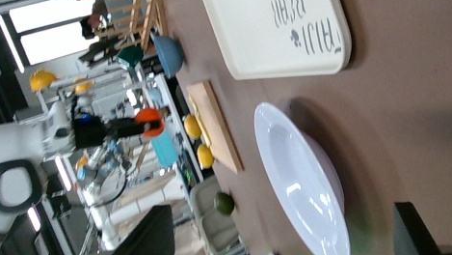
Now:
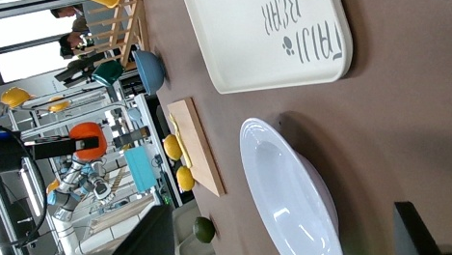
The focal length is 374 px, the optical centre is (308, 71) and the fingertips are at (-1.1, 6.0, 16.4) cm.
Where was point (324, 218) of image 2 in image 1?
[330, 193]
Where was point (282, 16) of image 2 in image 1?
[290, 12]
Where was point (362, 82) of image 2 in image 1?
[361, 74]
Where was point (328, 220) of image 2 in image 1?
[333, 196]
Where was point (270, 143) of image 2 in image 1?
[281, 126]
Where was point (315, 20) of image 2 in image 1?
[318, 17]
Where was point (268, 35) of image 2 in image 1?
[277, 27]
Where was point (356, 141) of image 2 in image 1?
[357, 125]
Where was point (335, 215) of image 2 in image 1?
[341, 190]
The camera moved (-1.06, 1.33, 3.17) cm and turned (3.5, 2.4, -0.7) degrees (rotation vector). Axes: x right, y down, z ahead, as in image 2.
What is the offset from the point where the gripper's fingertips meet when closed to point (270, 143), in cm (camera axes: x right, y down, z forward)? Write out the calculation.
Same point in image 1: (281, 126)
Lens distortion: small
With the camera's turn undone = (281, 126) rotated by (-3.5, -2.4, 0.7) degrees = (264, 149)
Shift in x = 264 - 270 = -6 px, too small to triangulate
Depth ≈ 42.1 cm
Right of the camera = (x - centre x) × depth / focal length = (270 - 308) × 42.1 / 374 = -4.3 cm
Down from the camera = (y - centre y) × depth / focal length = (143 - 71) × 42.1 / 374 = 8.1 cm
Offset = (right, down, depth) - fingertips = (-4.3, 8.1, 42.1) - (-1.1, 6.0, 16.4) = (-3.2, 2.1, 25.7) cm
Between the fingers? no
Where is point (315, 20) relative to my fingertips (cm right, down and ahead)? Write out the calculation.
Same point in image 1: (318, 17)
Lens distortion: small
With the camera's turn undone = (318, 17) rotated by (-3.5, -2.4, 0.7) degrees = (303, 40)
Shift in y = 40 - 20 = 20 px
Pixels from centre = 40 - 71 = -31 px
Depth = (focal length × move down - pixels from centre × move ahead) / shift = (374 × 1.33 - (-31) × 3.17) / 20 = (497.42 - (-98.27)) / 20 = 595.69 / 20 = 29.8 cm
Right of the camera = (x - centre x) × depth / focal length = (315 - 308) × 29.8 / 374 = 0.6 cm
Down from the camera = (y - centre y) × depth / focal length = (20 - 71) × 29.8 / 374 = -4.1 cm
Offset = (right, down, depth) - fingertips = (0.6, -4.1, 29.8) - (-1.1, 6.0, 16.4) = (1.7, -10.1, 13.4) cm
Between the fingers? no
